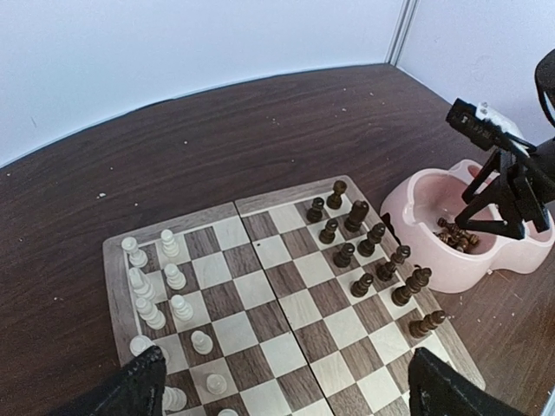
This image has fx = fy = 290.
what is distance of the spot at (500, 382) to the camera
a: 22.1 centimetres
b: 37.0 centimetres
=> a
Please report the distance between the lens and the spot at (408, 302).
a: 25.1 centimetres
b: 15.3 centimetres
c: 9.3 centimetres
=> a
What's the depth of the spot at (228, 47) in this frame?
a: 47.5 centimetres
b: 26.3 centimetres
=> a
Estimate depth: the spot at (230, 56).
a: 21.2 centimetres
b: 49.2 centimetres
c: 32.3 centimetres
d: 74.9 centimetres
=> b
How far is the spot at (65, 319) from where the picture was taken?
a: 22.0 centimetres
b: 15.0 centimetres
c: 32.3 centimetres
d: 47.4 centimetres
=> a
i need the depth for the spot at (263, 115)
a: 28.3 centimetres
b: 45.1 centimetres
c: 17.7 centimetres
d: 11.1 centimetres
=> b
